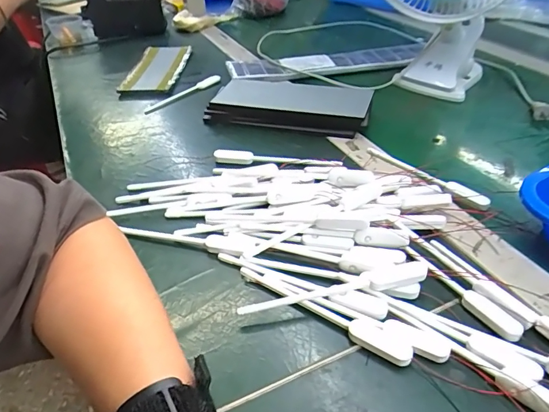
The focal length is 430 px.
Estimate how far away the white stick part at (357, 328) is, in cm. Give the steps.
Edges: (246, 278), (410, 344)
Actual span: about 13.2 cm
Apparent span = sqrt((410 - 246)^2 + (344 - 278)^2) = 177 px
Depth = focal length * actual span / apparent span = 430 * 13.2 / 177 = 32.1 cm
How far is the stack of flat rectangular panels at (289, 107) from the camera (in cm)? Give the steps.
Edges: (209, 101), (368, 117)
Actual span: about 21.7 cm
Apparent span = sqrt((368 - 209)^2 + (117 - 101)^2) = 160 px
Depth = focal length * actual span / apparent span = 430 * 21.7 / 160 = 58.3 cm
